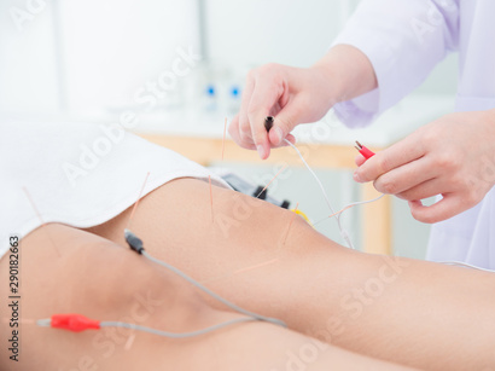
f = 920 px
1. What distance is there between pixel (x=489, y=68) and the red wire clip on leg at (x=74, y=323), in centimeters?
Close to 49.0 cm.
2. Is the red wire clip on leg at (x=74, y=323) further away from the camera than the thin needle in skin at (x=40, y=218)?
No
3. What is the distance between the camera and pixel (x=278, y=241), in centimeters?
I'd estimate 69.2 cm.
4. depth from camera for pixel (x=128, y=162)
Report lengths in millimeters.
That's 739 mm.
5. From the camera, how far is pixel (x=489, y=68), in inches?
About 34.7 in.
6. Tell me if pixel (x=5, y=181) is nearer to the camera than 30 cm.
No
